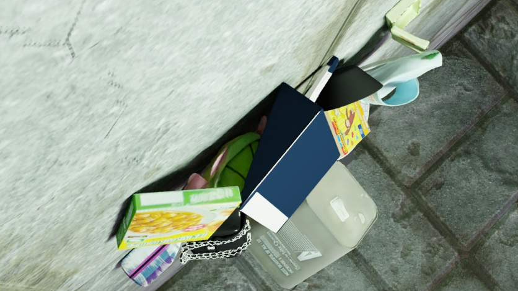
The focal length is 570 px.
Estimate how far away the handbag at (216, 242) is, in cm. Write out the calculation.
Opposite edges: (182, 263), (248, 220)
True span ≈ 15.1 cm
Apparent span = √((248 − 182)² + (263 − 220)²) = 79 px
Depth = focal length × true span / apparent span = 570 × 15.1 / 79 = 108.9 cm
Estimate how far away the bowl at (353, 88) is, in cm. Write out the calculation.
Opposite edges: (316, 102), (372, 76)
True span ≈ 10.7 cm
Apparent span = √((372 − 316)² + (102 − 76)²) = 62 px
Depth = focal length × true span / apparent span = 570 × 10.7 / 62 = 98.4 cm
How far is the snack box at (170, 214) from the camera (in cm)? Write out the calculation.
Opposite edges: (122, 220), (239, 206)
True span ≈ 15.6 cm
Apparent span = √((239 − 122)² + (220 − 206)²) = 118 px
Depth = focal length × true span / apparent span = 570 × 15.6 / 118 = 75.4 cm
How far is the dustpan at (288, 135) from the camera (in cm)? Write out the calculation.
Opposite edges: (333, 56), (271, 231)
True span ≈ 28.1 cm
Apparent span = √((333 − 271)² + (231 − 56)²) = 186 px
Depth = focal length × true span / apparent span = 570 × 28.1 / 186 = 86.1 cm
